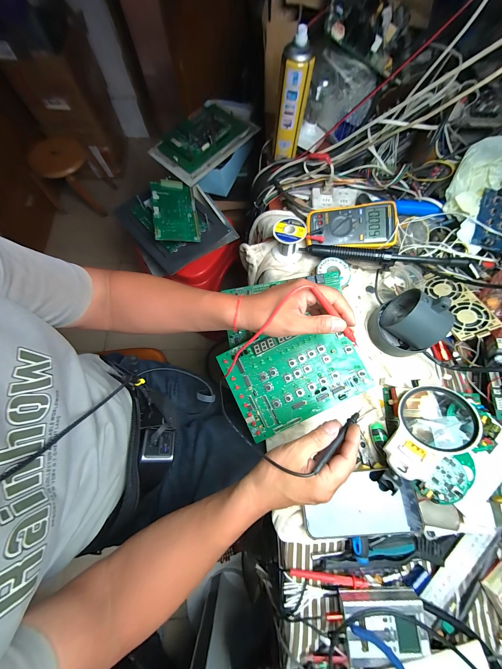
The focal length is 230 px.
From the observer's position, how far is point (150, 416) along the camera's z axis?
403 millimetres

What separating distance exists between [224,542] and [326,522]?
15.8 cm

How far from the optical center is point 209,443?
0.435 m

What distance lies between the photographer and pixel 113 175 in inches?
51.80

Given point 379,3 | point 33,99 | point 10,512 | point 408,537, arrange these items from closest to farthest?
1. point 10,512
2. point 408,537
3. point 379,3
4. point 33,99

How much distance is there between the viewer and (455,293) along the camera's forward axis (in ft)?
1.399

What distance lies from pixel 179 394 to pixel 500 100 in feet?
2.891

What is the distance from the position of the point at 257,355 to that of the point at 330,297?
16.7cm

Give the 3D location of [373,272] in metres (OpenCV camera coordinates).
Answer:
(0.260, -0.132, 0.489)

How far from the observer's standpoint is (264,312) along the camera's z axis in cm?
27.7

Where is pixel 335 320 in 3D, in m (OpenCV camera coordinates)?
(0.102, -0.017, 0.278)

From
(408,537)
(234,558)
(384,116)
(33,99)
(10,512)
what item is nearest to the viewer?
(10,512)

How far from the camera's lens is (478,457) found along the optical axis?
344 millimetres

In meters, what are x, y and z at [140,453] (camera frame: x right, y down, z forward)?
(-0.162, 0.176, 0.339)

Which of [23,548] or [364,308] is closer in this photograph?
[23,548]

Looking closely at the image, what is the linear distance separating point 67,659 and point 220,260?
784 millimetres

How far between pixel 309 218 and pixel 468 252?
30.9 centimetres

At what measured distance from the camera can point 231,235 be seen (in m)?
0.749

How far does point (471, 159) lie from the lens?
0.452m

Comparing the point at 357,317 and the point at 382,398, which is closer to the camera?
the point at 382,398

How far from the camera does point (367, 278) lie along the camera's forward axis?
491 millimetres

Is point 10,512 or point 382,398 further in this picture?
point 382,398

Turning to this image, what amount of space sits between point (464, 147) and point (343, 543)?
77.3cm
